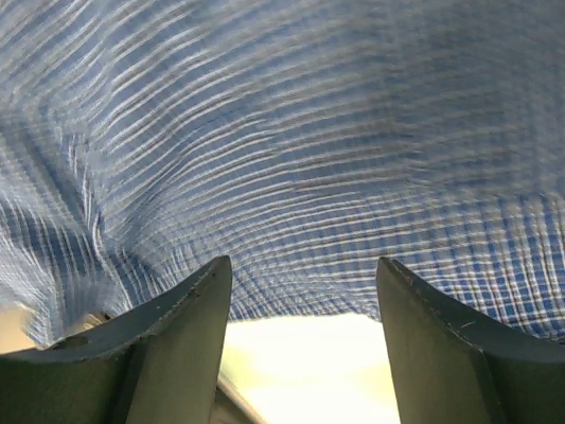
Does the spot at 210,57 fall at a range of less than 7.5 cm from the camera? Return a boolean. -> False
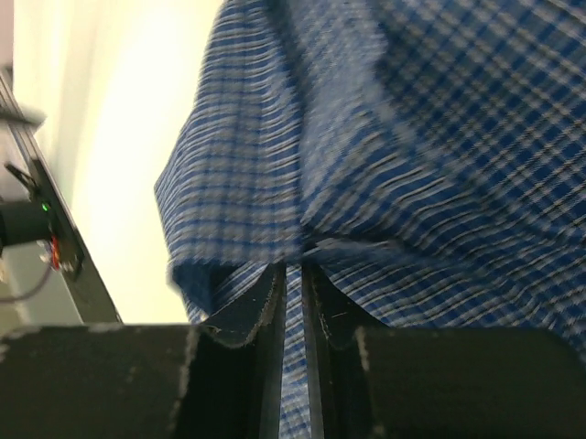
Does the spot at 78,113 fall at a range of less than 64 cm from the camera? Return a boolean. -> True
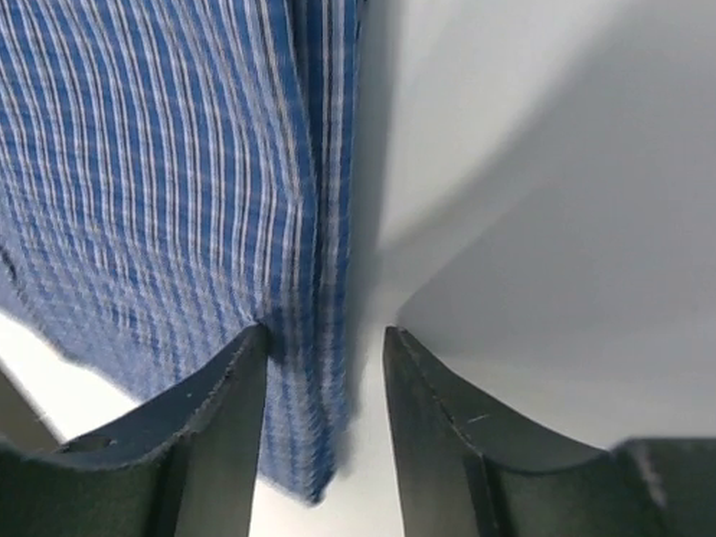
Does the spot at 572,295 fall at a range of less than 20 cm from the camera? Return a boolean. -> True
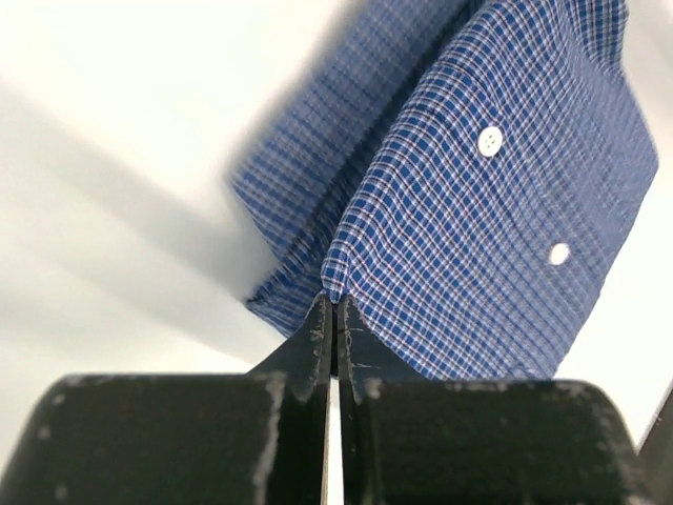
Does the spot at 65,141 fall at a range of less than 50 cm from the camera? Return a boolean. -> True
